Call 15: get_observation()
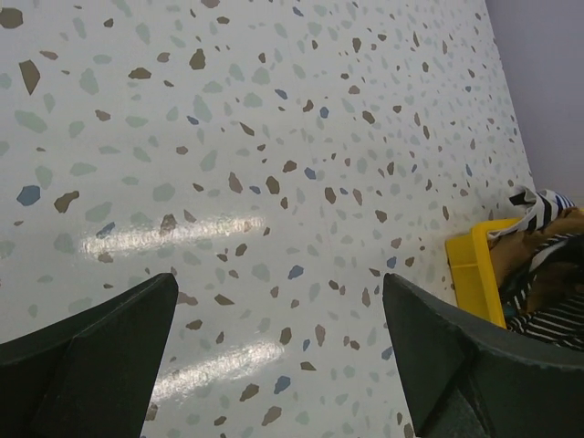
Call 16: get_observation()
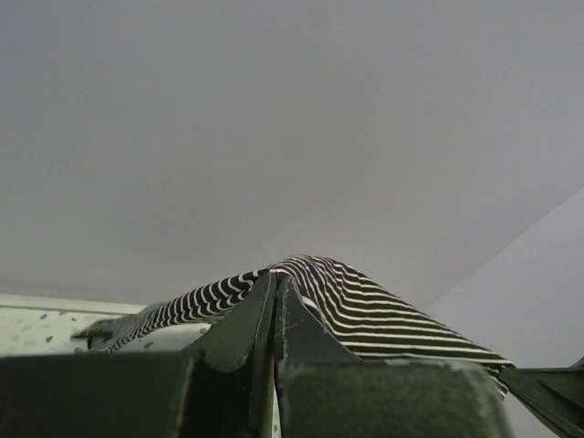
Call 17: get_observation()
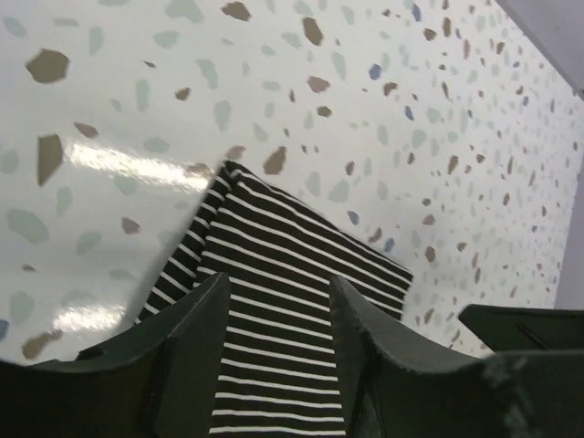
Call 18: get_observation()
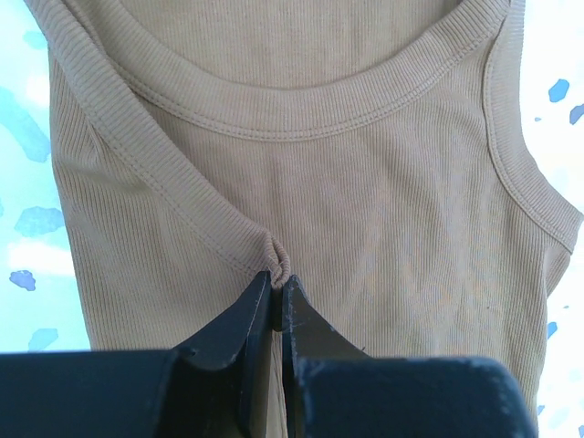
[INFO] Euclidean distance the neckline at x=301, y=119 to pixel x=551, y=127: 154 mm
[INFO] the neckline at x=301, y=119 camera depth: 172 mm
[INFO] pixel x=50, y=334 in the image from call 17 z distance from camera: 188 mm
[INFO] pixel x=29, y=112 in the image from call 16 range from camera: 386 mm
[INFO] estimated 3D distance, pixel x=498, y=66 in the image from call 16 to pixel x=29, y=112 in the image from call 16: 587 mm
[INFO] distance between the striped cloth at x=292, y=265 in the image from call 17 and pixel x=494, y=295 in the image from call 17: 358 mm
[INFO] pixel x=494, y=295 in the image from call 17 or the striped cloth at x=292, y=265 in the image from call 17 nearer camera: the striped cloth at x=292, y=265 in the image from call 17
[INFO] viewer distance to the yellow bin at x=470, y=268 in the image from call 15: 451 mm
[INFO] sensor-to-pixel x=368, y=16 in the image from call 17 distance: 293 mm
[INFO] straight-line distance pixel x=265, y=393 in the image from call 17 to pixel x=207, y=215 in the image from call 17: 140 mm
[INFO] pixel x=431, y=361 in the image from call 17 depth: 63 mm
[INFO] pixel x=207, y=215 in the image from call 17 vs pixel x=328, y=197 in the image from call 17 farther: pixel x=328, y=197 in the image from call 17
